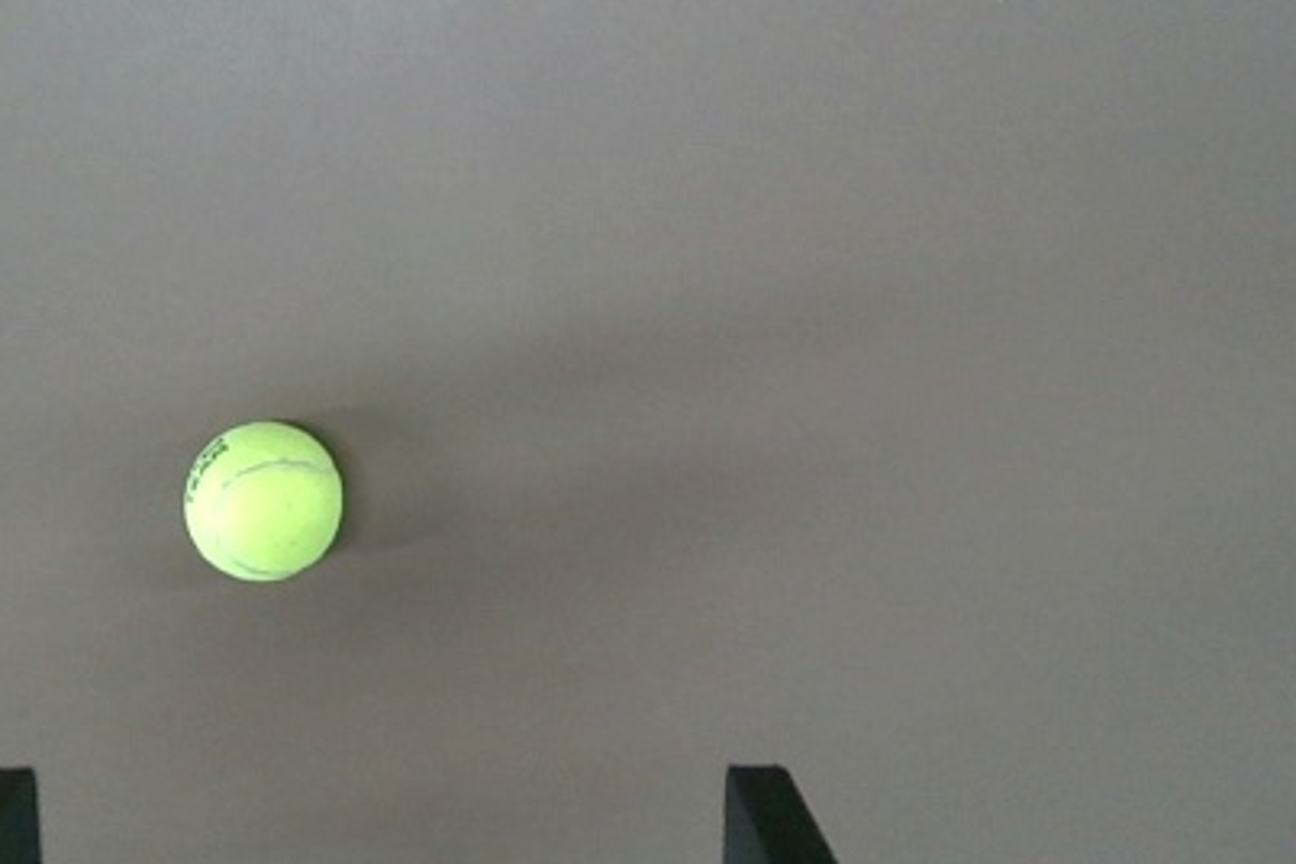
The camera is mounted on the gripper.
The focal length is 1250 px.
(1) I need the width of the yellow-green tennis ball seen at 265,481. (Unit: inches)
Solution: About 2.5 in, judging by the image.
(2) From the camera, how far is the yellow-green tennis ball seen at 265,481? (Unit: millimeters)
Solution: The camera is 501 mm from the yellow-green tennis ball seen at 265,481.
